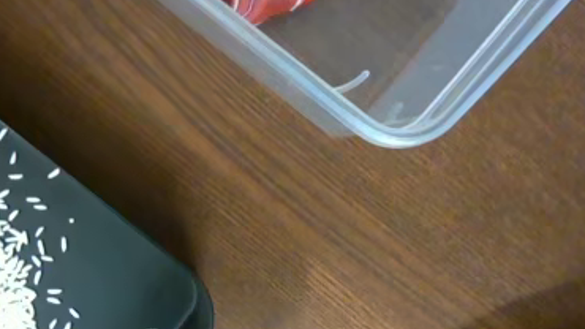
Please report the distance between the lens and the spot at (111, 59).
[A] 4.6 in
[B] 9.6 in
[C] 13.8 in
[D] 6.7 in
B
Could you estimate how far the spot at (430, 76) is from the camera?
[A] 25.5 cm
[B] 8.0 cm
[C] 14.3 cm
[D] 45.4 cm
A
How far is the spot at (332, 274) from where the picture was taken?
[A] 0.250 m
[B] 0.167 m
A
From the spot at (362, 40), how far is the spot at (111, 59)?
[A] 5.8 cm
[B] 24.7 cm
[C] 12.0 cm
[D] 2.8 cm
C
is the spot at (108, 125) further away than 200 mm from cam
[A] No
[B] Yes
B
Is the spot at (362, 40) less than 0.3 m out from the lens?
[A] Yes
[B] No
A
